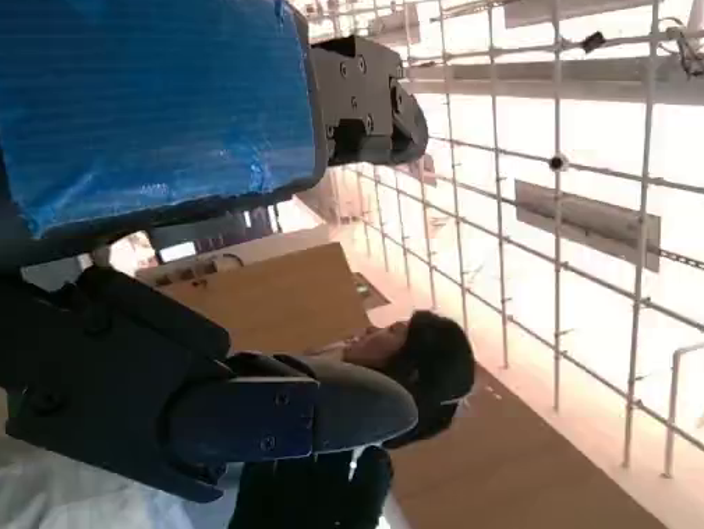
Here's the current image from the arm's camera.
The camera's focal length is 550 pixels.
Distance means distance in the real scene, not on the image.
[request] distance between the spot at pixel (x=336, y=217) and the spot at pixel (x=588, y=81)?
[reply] The distance from the spot at pixel (x=336, y=217) to the spot at pixel (x=588, y=81) is 2.54 m.
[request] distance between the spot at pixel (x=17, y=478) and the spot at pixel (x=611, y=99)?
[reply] The distance from the spot at pixel (x=17, y=478) to the spot at pixel (x=611, y=99) is 2.40 m.
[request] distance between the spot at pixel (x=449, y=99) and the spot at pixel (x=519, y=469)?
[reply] The distance from the spot at pixel (x=449, y=99) to the spot at pixel (x=519, y=469) is 2.20 m.
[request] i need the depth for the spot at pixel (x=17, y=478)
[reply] The spot at pixel (x=17, y=478) is at a depth of 0.80 m.
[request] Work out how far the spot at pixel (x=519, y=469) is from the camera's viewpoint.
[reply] The photo places the spot at pixel (x=519, y=469) at a depth of 2.24 m.
